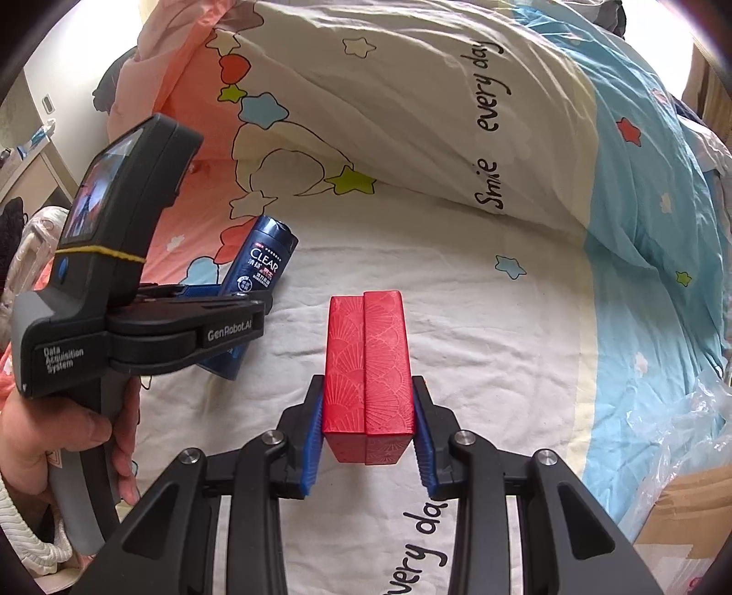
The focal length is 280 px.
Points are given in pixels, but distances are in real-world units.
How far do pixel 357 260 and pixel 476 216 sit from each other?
14.8 centimetres

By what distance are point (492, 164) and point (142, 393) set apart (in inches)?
16.44

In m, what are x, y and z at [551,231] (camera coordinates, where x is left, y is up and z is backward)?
(-0.219, 0.097, -0.271)

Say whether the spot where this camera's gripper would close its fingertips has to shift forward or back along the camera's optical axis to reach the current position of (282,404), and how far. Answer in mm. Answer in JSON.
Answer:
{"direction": "forward", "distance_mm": 75}

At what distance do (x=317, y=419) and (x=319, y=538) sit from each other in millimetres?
144

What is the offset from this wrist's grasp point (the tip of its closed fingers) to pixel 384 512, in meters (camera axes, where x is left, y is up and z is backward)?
(-0.011, -0.105, -0.034)

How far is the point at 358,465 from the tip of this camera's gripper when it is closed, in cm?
8.9

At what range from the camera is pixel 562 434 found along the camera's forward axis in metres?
0.179

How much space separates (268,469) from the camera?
0.064 metres

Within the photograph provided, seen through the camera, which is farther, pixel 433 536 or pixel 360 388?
pixel 433 536

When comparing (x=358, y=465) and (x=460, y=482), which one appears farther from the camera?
(x=358, y=465)

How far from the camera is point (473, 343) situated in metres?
0.222

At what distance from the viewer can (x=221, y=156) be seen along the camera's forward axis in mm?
334

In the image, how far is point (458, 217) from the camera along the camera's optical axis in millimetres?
290

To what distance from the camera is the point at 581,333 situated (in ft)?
0.723

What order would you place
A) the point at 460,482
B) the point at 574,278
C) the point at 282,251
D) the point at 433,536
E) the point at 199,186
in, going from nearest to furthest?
the point at 460,482
the point at 433,536
the point at 282,251
the point at 574,278
the point at 199,186

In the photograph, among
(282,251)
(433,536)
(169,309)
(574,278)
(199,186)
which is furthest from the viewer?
(199,186)

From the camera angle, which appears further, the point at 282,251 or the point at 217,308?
the point at 282,251

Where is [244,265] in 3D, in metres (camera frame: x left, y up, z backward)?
(0.094, 0.037, -0.200)

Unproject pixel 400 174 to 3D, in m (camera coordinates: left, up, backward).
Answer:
(-0.038, 0.154, -0.283)

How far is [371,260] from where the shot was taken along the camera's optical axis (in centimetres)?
26.6

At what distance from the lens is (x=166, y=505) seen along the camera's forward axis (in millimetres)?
45

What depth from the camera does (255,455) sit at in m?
0.066

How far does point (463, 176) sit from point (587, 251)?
18.7 cm

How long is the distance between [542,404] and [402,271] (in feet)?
0.573

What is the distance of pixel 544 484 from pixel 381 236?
26.1 centimetres

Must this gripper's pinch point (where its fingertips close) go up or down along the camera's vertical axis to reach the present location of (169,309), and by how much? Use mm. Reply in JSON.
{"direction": "up", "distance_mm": 38}
